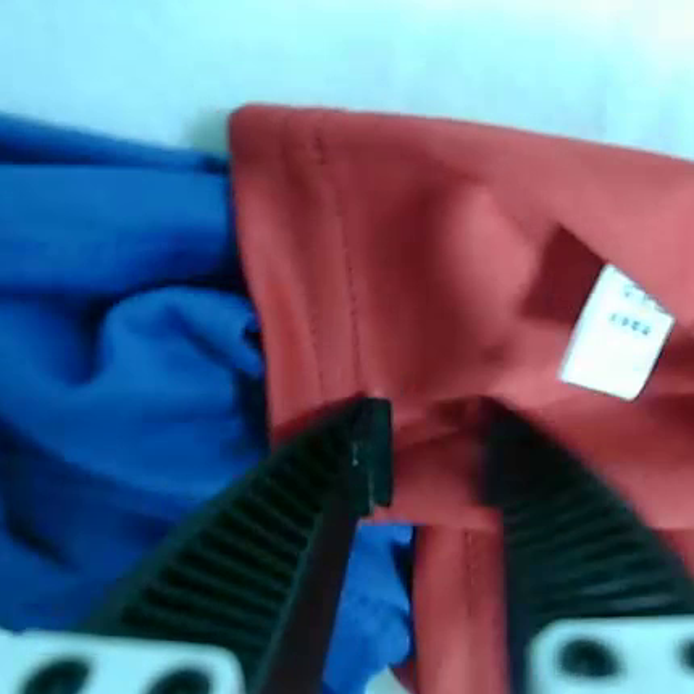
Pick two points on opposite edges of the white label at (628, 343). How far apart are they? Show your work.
True span ≈ 1.6 cm
Edges: (578, 319), (657, 357)
Span in the image = √((657 - 578)² + (357 - 319)²) = 88 px
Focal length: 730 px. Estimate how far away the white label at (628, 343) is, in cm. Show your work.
Depth = focal length × true span / span in the image = 730 × 1.6 / 88 = 13.3 cm
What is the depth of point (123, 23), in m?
0.11
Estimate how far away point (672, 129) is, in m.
0.12
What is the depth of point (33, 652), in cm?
7.2
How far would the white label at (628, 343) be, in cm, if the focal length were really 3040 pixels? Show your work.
Depth = focal length × true span / span in the image = 3040 × 1.6 / 88 = 55.3 cm
